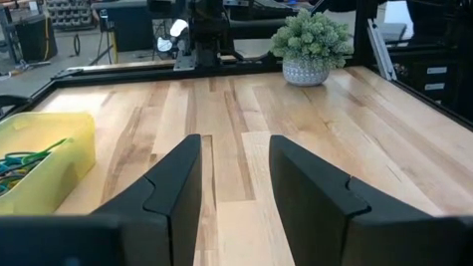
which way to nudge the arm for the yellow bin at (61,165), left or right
left
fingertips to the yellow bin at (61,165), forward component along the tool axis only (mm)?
164 millimeters
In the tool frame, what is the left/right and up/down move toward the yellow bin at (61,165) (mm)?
left 148 millimeters and down 113 millimeters
